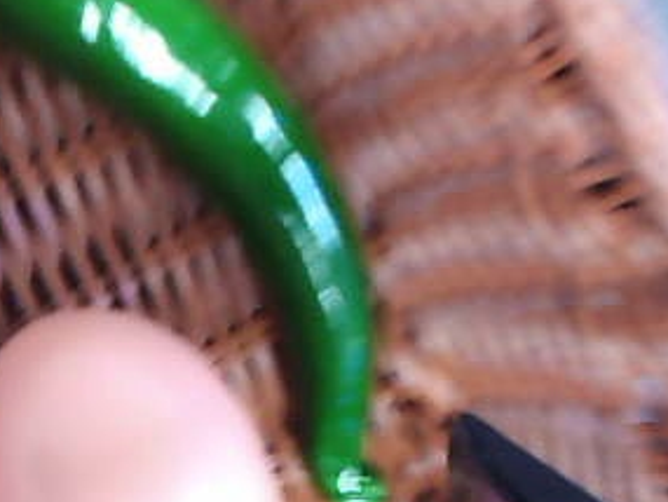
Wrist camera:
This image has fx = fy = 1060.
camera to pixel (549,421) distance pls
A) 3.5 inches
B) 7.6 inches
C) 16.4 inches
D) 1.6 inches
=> B)
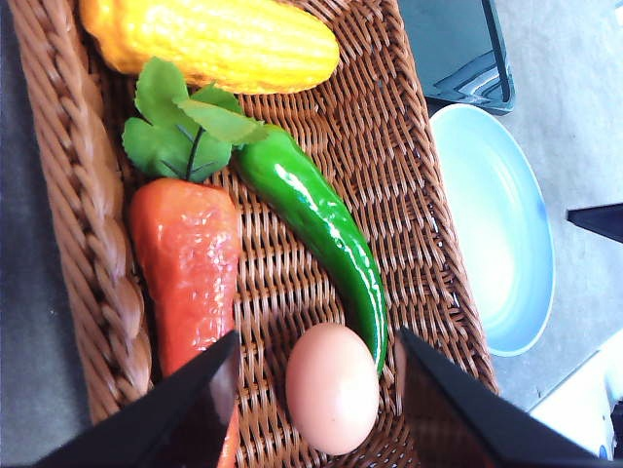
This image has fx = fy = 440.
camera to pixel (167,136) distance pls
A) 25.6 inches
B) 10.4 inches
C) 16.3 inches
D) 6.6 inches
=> D)
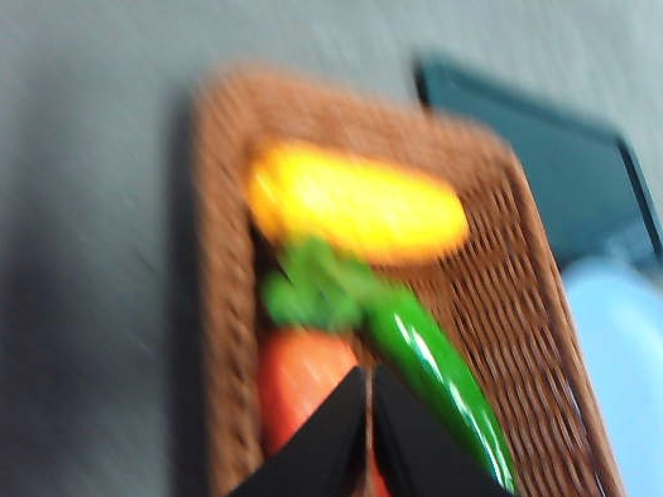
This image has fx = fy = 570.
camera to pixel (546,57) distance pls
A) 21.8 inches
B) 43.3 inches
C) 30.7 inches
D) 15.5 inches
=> A)
